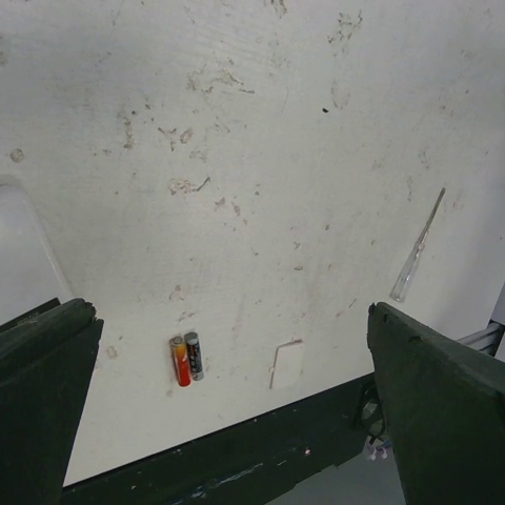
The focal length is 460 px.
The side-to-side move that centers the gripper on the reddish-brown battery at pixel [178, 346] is 4.6 cm left.
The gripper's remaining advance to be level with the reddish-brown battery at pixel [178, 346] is 8.3 cm.
